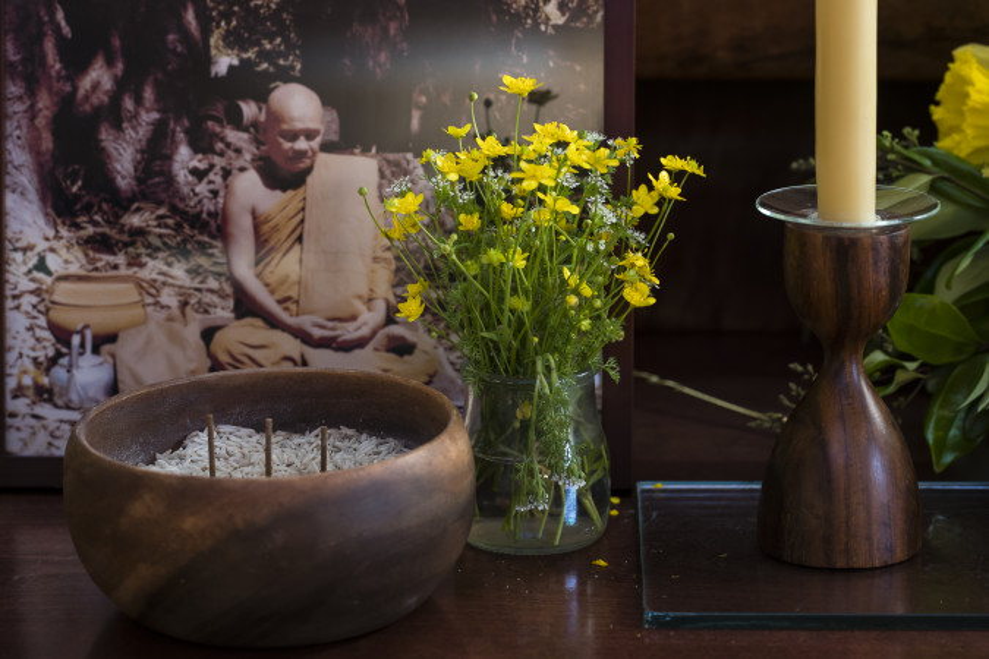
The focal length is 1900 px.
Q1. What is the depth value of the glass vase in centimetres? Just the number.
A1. 93.8

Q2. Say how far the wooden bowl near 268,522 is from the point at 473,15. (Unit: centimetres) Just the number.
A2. 33.1

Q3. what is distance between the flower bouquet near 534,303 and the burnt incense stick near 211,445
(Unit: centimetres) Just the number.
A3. 17.3

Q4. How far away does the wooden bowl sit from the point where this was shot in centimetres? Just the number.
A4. 81.8

